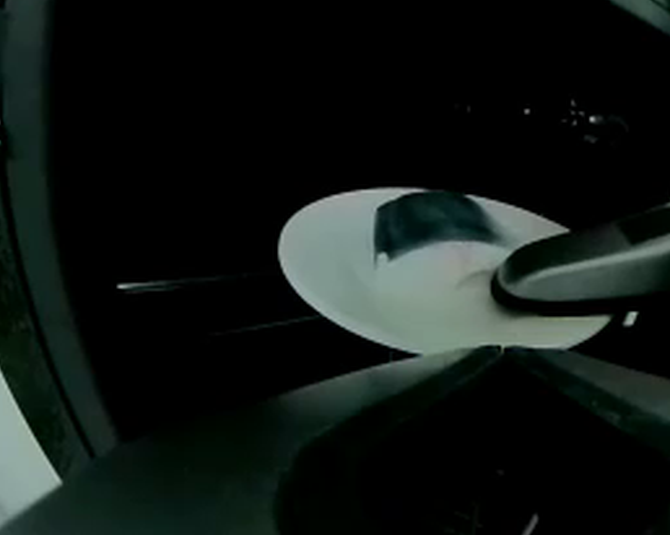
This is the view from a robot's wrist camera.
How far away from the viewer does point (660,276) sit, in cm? 10.5
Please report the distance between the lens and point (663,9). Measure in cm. 12.8
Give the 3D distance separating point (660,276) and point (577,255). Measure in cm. 3.1
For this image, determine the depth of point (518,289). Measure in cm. 13.1
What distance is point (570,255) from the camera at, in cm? 12.3
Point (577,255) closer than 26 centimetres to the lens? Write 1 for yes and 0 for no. 1
